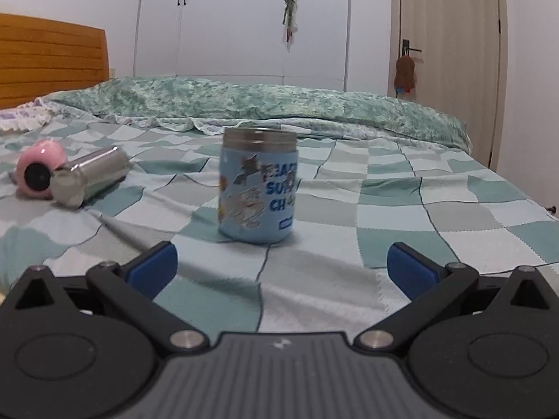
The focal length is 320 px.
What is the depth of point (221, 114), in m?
1.11
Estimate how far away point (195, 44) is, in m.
2.28
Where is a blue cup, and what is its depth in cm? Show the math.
Pixel: (257, 191)
Opposite edges: (252, 243), (261, 129)
Apparent size = √((261 - 252)² + (243 - 129)²) = 114 px
True size ≈ 11.2 cm
Distance = focal length × true size / apparent size = 320 × 11.2 / 114 = 31.4 cm
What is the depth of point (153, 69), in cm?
238.8
